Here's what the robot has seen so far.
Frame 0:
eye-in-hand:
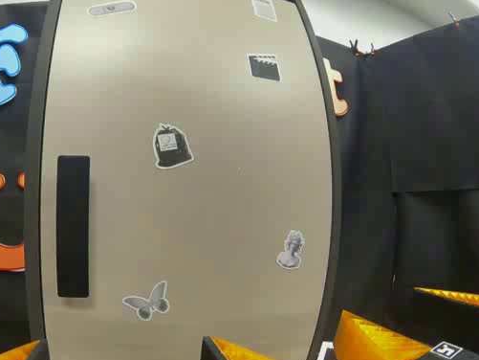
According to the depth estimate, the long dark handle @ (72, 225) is 10.6 inches from the camera.
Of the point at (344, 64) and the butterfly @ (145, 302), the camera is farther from the point at (344, 64).
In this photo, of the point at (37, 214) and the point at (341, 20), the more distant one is the point at (341, 20).
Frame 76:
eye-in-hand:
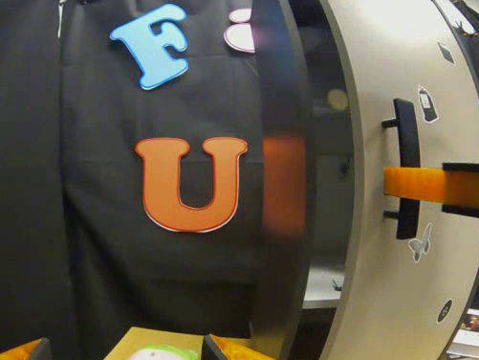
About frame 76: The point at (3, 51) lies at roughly 23.5 inches from the camera.
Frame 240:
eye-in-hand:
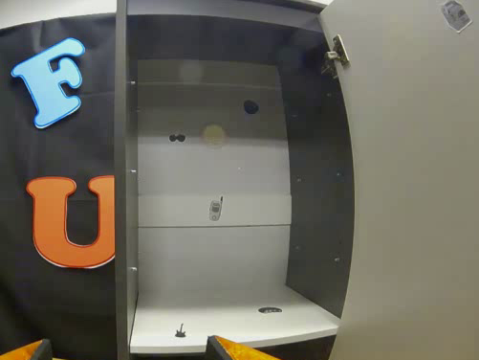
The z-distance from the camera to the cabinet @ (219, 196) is 24.5 inches.
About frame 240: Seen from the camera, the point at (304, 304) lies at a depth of 20.2 inches.
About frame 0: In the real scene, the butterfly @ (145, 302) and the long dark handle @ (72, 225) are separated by 5.0 inches, point to point.
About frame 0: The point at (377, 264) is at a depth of 46.5 inches.
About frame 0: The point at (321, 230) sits 15.9 inches from the camera.
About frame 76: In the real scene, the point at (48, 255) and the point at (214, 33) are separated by 39.0 inches, point to point.
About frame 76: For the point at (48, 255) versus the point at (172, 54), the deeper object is the point at (172, 54).
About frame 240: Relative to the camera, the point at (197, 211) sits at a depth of 23.9 inches.
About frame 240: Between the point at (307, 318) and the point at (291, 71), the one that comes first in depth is the point at (307, 318).
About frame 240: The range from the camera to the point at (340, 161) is 18.4 inches.
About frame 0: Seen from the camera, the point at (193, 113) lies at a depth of 13.6 inches.
